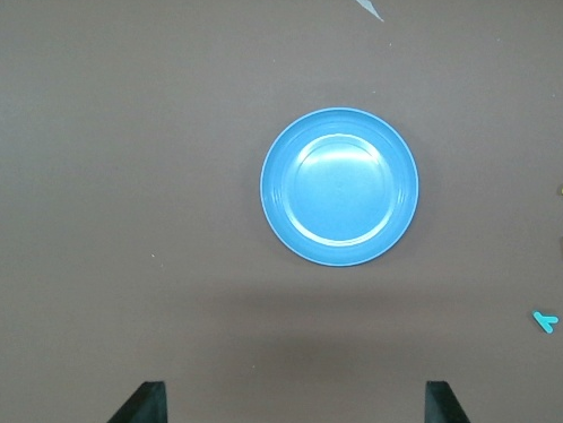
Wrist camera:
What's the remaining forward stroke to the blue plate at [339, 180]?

Approx. 406 mm.

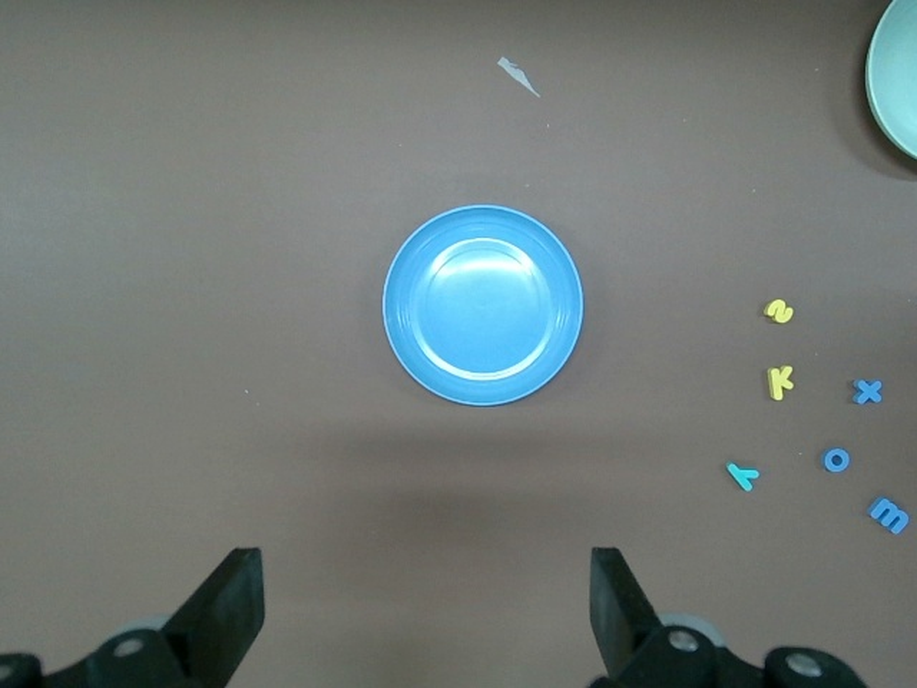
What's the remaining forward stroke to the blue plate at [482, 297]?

Approx. 406 mm.

